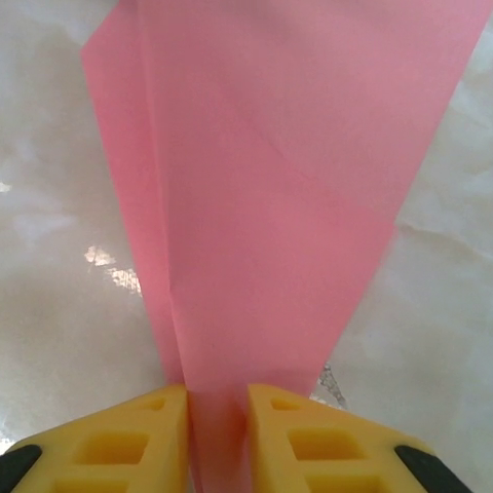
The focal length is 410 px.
(1) In the direction the gripper is pointing, how far off is the paper at [266, 125] in mm? Digits only.
Solution: 40
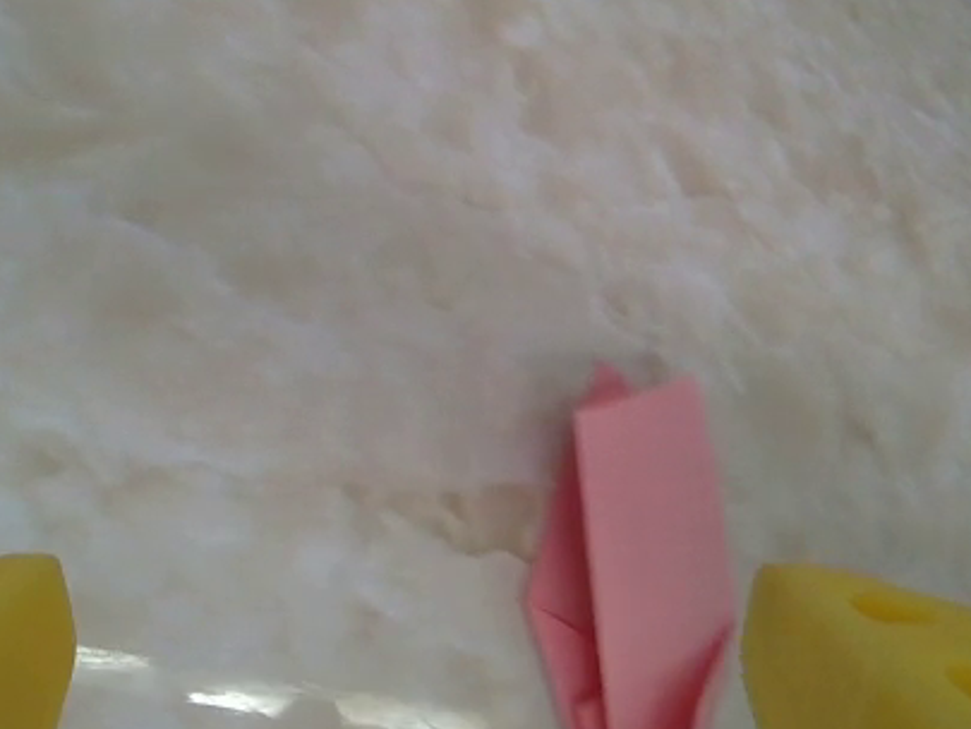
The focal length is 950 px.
(2) In the direction the gripper is pointing, how far off is the paper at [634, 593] in mm? Digits only.
Solution: 178
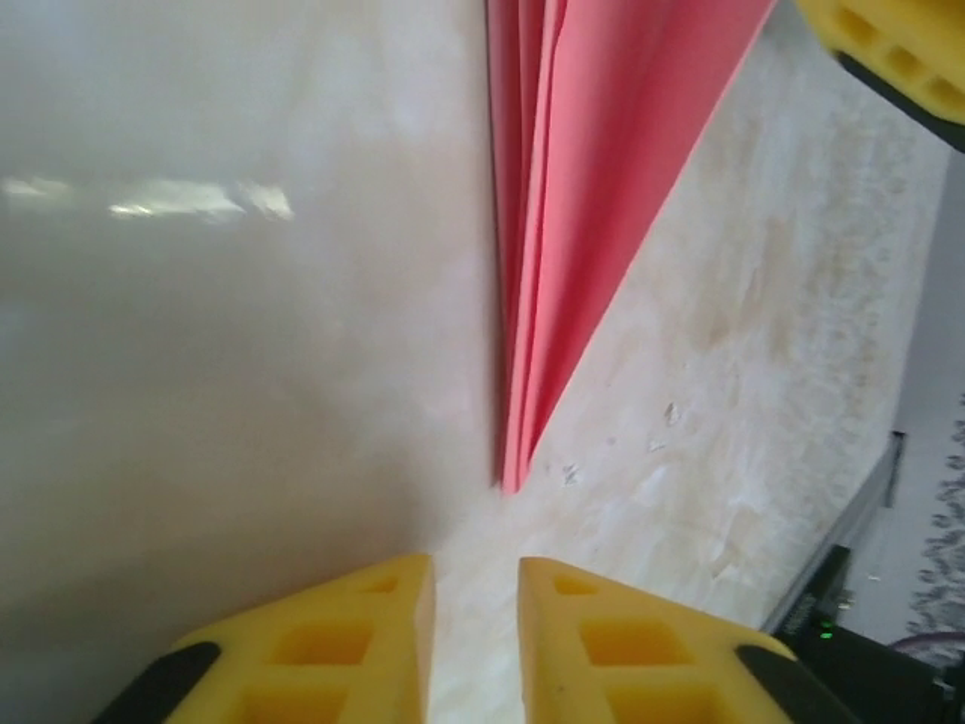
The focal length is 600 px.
(3) In the direction the gripper is pointing, how far off is the paper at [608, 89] in mm? Digits only.
Solution: 37
